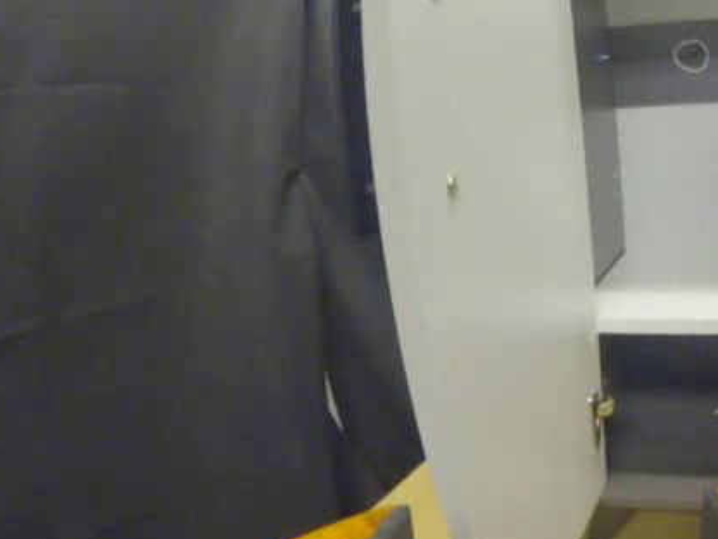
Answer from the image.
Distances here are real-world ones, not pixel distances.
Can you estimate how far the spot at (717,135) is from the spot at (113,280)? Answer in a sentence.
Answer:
The spot at (113,280) and the spot at (717,135) sit about 95.4 cm from each other.
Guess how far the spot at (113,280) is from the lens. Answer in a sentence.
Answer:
The spot at (113,280) is at a depth of 88.1 cm.
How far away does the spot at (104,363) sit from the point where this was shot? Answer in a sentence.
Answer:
The distance between the camera and the spot at (104,363) comes out to 86.1 cm.
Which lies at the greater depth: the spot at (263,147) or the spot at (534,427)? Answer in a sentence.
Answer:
When the spot at (263,147) and the spot at (534,427) are compared by camera distance, the farther is the spot at (263,147).
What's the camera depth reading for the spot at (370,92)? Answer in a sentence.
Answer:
The camera is separated from the spot at (370,92) by 22.7 cm.
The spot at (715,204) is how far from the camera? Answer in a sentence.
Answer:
The spot at (715,204) appears at a camera distance of 59.7 cm.
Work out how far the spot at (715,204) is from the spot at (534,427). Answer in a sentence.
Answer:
distance from the spot at (715,204) to the spot at (534,427) is roughly 47.7 cm
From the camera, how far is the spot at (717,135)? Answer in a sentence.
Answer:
The depth of the spot at (717,135) is 56.9 cm.
